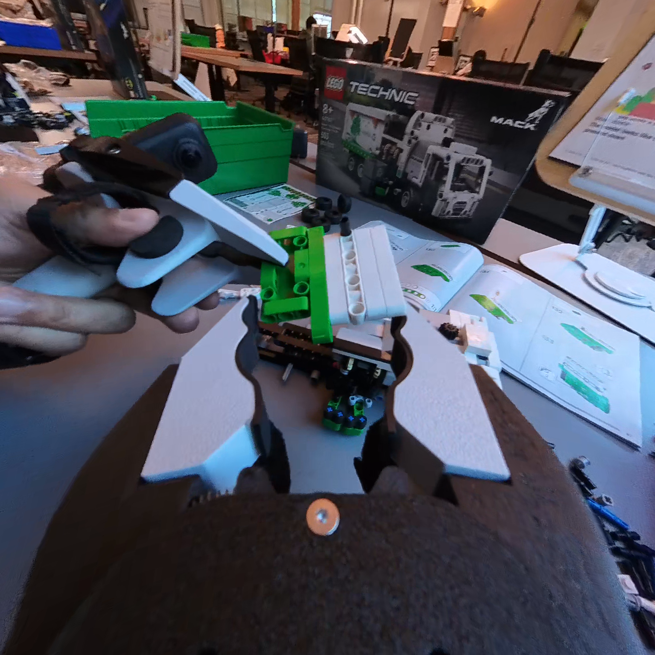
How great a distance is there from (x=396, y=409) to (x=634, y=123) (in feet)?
1.471

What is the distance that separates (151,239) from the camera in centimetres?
13.0

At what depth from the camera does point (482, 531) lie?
48 mm

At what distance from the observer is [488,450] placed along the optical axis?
0.211 feet

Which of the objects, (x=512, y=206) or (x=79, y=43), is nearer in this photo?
(x=512, y=206)

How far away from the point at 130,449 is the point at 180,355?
19.6cm

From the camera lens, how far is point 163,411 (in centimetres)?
7.4

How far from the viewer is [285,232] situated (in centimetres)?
14.7

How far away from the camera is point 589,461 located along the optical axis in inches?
8.30

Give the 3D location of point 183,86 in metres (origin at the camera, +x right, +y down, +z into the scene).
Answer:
(-0.502, -0.840, 0.957)

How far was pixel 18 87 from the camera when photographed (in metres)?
0.803

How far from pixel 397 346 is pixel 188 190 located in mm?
123

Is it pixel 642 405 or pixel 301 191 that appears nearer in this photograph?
pixel 642 405

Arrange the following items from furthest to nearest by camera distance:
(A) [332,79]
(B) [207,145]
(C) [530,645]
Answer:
1. (A) [332,79]
2. (B) [207,145]
3. (C) [530,645]

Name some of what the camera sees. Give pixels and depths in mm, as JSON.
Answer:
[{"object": "grey table", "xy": [88, 407], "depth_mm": 202}, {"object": "truck", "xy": [340, 358], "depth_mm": 198}, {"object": "open booklet", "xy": [549, 340], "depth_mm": 299}, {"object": "green bin", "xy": [230, 142], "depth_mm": 445}]

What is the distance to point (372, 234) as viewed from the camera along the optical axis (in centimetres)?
13.7

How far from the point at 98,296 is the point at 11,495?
128 millimetres

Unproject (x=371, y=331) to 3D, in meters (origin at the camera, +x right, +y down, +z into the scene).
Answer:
(0.033, 0.003, 0.205)
